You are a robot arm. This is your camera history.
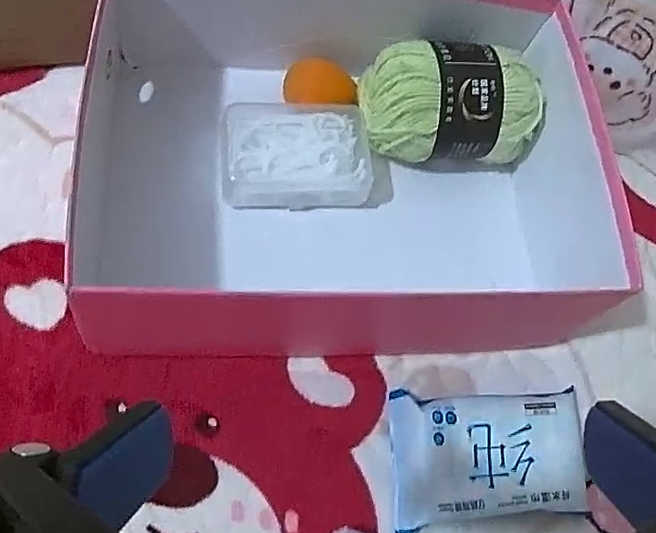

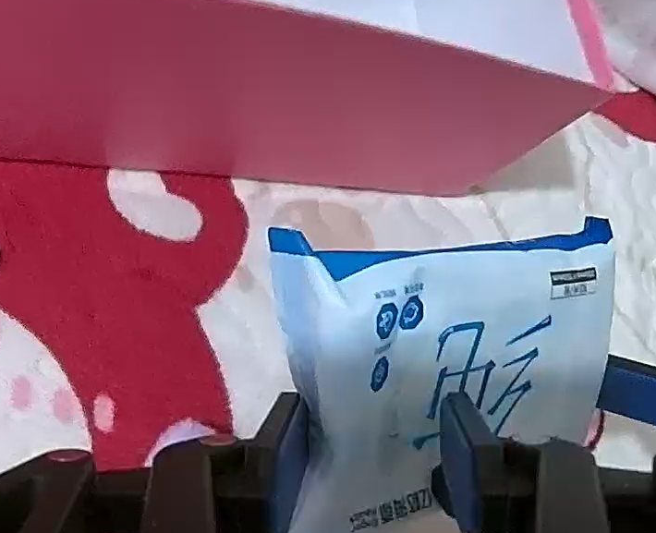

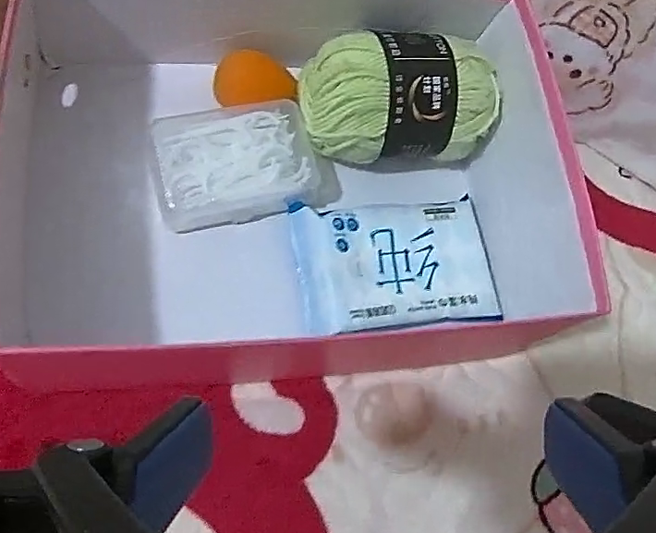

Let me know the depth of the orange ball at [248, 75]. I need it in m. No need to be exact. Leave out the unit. 0.37
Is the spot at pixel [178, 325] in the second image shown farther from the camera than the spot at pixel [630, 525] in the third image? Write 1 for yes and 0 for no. 1
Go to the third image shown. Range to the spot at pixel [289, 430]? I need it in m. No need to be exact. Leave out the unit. 0.36
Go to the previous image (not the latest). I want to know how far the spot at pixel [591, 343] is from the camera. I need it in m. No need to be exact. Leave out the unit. 0.18
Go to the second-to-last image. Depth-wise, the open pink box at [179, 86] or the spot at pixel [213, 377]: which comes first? open pink box at [179, 86]
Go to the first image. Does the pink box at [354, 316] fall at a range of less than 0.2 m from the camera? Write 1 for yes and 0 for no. 0
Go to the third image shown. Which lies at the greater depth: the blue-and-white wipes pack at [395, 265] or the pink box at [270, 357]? blue-and-white wipes pack
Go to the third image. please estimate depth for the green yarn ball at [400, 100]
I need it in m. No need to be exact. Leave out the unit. 0.36
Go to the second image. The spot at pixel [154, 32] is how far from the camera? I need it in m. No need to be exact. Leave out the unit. 0.18
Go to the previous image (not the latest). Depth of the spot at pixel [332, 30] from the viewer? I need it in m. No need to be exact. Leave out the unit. 0.19
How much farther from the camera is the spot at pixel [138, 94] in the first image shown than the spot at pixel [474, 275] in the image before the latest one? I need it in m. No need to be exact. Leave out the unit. 0.27
